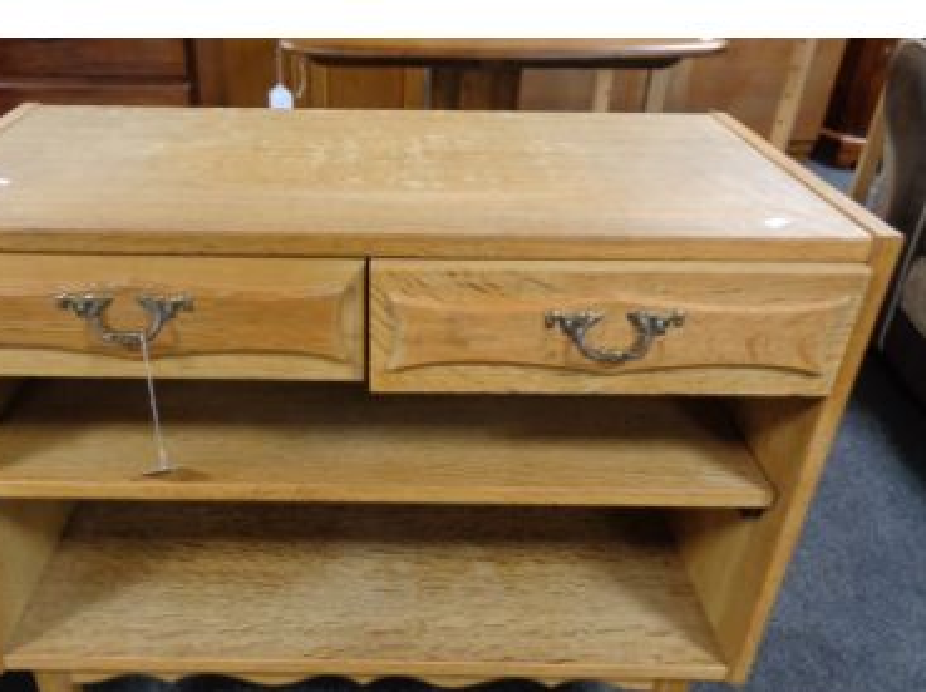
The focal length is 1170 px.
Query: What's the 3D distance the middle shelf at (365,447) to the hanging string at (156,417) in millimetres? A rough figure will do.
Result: 198 millimeters
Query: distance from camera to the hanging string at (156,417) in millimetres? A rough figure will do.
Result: Approximately 1099 millimeters.
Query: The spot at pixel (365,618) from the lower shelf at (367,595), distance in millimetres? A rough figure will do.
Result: Just about 34 millimeters.
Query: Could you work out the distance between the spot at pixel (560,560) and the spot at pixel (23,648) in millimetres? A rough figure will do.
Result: Approximately 564 millimeters.
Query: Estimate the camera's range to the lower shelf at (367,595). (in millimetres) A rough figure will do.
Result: Around 1219 millimeters.
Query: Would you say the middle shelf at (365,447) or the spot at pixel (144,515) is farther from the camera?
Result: The spot at pixel (144,515) is further.
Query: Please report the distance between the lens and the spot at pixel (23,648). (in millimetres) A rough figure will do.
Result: 1144 millimeters from the camera.
